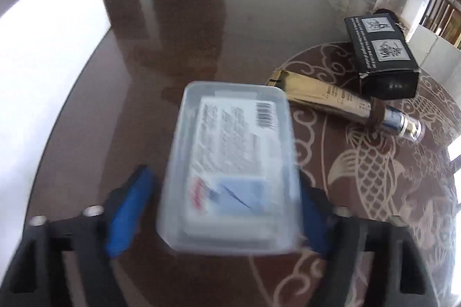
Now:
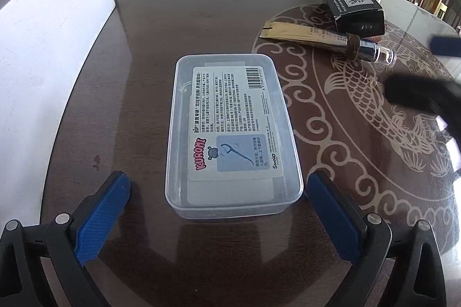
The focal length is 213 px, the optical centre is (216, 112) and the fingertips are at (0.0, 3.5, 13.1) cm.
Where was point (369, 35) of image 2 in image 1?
[396, 97]
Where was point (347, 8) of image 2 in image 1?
[377, 63]
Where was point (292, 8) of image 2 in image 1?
[311, 48]
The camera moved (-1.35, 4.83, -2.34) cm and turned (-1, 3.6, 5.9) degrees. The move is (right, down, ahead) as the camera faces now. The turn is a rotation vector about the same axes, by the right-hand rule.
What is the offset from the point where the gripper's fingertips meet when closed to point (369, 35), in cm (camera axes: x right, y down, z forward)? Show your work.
In image 1: (396, 97)
Lens distortion: too large to triangulate
Depth by eye ≈ 16.8 cm
Right of the camera ≈ 15.8 cm
Down from the camera ≈ -8.0 cm
Offset = (right, down, depth) - fingertips = (15.8, -8.0, 16.8) - (0.0, 3.5, 13.1) = (15.8, -11.5, 3.7) cm
Between the fingers? no
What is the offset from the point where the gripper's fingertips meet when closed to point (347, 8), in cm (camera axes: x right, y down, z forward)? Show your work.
In image 1: (377, 63)
Lens distortion: too large to triangulate
Depth by eye ≈ 16.4 cm
Right of the camera ≈ 13.0 cm
Down from the camera ≈ -10.4 cm
Offset = (right, down, depth) - fingertips = (13.0, -10.4, 16.4) - (0.0, 3.5, 13.1) = (13.0, -13.9, 3.3) cm
Between the fingers? no
